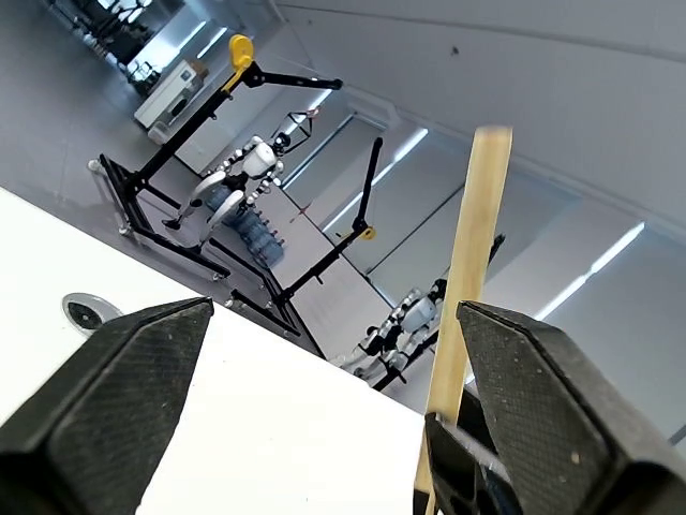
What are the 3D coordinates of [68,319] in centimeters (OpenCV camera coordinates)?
(-21.3, 2.9, 25.3)

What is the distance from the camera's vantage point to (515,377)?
70 mm

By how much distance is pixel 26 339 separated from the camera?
0.213m

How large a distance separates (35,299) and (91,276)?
7.3 centimetres

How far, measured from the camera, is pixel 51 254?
0.948 ft

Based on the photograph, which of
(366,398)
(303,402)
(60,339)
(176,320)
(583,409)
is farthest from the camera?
(366,398)

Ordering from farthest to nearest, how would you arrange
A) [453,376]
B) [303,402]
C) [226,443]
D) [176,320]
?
[303,402] → [226,443] → [453,376] → [176,320]

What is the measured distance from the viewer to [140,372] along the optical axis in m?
0.066

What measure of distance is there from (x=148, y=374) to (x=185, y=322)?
18 millimetres

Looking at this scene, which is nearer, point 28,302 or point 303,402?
point 28,302

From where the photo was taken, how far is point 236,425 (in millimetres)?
322

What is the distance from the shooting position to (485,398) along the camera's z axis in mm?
85

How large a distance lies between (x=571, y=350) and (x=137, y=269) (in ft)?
1.408

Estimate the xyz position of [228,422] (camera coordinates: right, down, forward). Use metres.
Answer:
(-0.110, 0.136, 0.316)

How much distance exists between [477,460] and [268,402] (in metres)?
0.326

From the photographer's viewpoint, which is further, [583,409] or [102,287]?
[102,287]

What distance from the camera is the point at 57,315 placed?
0.247 m

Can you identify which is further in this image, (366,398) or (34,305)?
(366,398)

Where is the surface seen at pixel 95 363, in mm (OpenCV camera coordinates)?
(-43, 14, 57)

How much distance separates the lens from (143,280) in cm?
37.3

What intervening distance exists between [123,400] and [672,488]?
8.6 centimetres

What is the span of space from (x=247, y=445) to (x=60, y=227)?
0.286 meters

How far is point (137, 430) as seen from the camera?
0.213 feet
